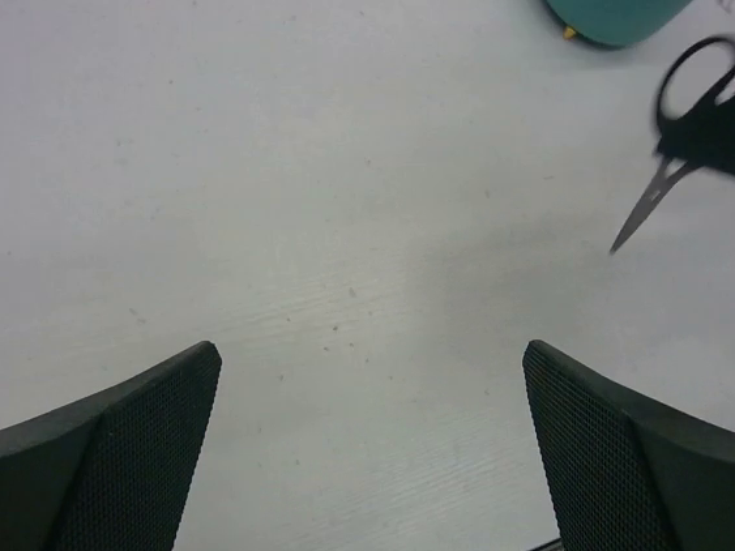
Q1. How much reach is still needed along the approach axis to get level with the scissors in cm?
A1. Approx. 14.3 cm.

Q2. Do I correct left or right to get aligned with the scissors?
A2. The answer is right.

